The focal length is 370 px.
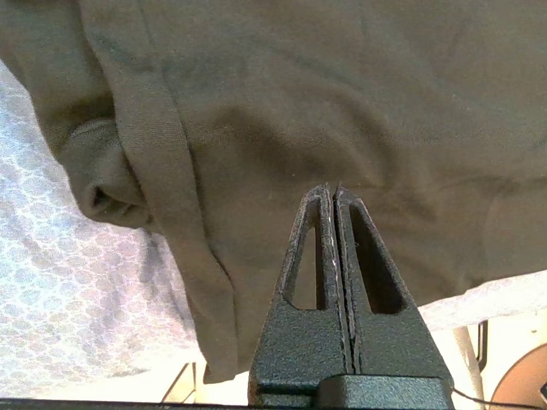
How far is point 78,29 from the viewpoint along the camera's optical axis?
11.3 cm

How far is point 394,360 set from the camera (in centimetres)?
7.0

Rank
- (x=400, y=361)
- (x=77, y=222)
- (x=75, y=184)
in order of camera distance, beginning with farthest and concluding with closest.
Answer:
(x=77, y=222), (x=75, y=184), (x=400, y=361)

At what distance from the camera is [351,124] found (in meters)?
0.132

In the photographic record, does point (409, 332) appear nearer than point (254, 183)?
Yes

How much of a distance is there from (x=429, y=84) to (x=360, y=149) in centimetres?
3.7

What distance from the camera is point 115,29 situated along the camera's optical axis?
114 millimetres

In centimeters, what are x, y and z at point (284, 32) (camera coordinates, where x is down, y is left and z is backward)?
(-5.8, -0.4, -12.4)

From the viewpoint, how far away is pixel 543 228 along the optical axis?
0.170 meters

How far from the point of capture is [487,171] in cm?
14.7

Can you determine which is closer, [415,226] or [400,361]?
[400,361]

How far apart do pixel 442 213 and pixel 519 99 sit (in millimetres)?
57

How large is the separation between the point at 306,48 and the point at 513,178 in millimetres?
105

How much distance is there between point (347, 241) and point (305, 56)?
0.222 feet

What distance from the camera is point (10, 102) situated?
0.410 feet

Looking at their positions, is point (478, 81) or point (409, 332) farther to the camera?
point (478, 81)

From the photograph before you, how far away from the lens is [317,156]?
0.132 m

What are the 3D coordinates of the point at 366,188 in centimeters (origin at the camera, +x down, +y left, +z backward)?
(-0.6, -3.7, -14.4)

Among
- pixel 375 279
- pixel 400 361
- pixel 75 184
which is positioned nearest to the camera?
pixel 400 361

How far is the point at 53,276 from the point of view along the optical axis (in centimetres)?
14.7

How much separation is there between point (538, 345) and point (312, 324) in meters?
1.135

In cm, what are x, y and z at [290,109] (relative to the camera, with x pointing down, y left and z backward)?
(-3.2, -0.6, -12.6)
